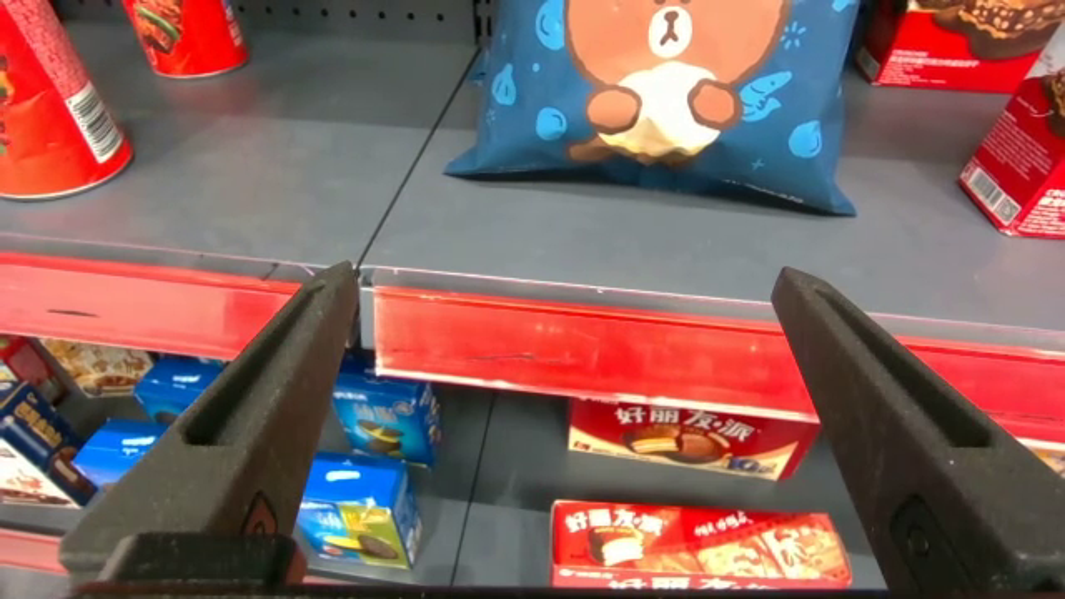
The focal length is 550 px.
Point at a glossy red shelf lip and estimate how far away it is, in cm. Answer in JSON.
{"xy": [160, 308], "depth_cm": 25.0}
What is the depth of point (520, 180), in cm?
30.6
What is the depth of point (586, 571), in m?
0.458
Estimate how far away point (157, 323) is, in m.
0.254
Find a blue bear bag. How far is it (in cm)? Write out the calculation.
Position in the image: (659, 94)
Endpoints: (484, 101), (842, 107)
Size in the image = √((842 − 484)² + (107 − 101)²) = 358 px
Actual size ≈ 17.2 cm
Distance = focal length × actual size ÷ size in the image = 550 × 17.2 ÷ 358 = 26.4 cm
